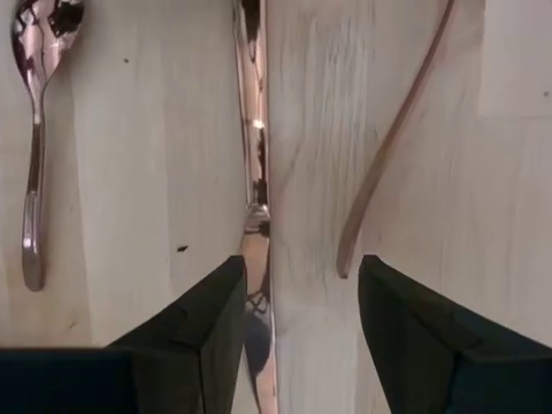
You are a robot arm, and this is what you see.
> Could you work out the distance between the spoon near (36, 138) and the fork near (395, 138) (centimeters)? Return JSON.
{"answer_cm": 17.6}
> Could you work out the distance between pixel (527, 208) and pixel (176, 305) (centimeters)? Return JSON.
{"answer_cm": 16.3}
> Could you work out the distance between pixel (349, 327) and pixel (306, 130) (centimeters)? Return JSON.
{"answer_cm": 9.7}
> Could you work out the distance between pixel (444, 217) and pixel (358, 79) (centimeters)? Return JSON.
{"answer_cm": 7.4}
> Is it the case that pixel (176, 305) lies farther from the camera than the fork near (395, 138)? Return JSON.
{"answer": false}
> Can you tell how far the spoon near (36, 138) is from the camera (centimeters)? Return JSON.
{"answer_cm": 18.4}
